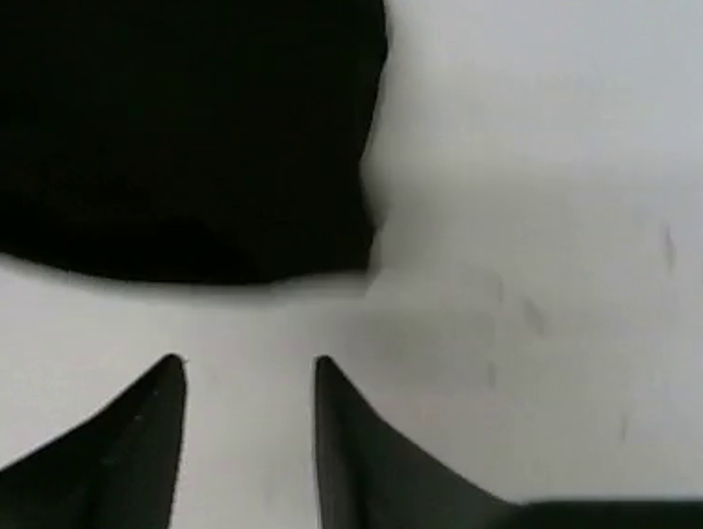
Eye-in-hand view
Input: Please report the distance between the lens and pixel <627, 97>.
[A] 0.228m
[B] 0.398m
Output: A
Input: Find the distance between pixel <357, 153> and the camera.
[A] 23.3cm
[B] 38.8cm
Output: A
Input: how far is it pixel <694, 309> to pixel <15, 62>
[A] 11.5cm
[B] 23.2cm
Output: B
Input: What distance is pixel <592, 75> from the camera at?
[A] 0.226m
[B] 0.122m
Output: A
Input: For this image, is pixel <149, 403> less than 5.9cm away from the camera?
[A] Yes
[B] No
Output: B
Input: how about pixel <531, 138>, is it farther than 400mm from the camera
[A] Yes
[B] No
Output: B
